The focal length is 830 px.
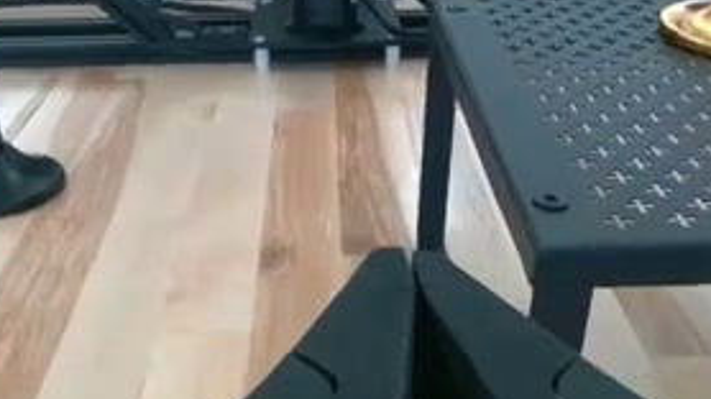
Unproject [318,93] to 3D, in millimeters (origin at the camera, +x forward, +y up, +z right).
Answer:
(609, 79, -28)

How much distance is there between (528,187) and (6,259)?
30.8 centimetres

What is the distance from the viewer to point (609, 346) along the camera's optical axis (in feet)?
1.219

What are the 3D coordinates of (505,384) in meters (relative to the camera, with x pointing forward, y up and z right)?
(0.070, -0.015, 0.012)

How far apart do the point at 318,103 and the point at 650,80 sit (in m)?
0.339

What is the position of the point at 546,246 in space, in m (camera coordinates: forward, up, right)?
(0.197, -0.011, 0.044)

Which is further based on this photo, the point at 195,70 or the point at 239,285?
the point at 195,70

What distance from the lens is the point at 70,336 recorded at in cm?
37.6

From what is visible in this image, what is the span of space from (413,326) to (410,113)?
501 mm

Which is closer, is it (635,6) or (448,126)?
(635,6)

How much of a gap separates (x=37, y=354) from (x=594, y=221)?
0.858 feet

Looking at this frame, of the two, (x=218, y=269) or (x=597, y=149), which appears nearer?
(x=597, y=149)

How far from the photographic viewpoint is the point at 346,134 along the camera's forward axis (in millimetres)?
551

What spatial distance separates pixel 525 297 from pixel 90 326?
0.666 ft

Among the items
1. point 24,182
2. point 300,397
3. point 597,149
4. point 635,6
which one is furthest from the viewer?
point 24,182

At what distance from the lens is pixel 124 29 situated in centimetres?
65.6

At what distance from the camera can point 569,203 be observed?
8.39 inches

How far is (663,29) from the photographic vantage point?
32.0 centimetres

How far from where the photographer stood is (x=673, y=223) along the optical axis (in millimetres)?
205

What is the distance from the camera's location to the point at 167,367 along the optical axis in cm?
36.0

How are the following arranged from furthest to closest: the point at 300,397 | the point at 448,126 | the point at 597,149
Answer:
the point at 448,126, the point at 597,149, the point at 300,397

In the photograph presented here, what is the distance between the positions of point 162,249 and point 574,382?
0.384 meters

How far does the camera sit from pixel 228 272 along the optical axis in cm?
41.9
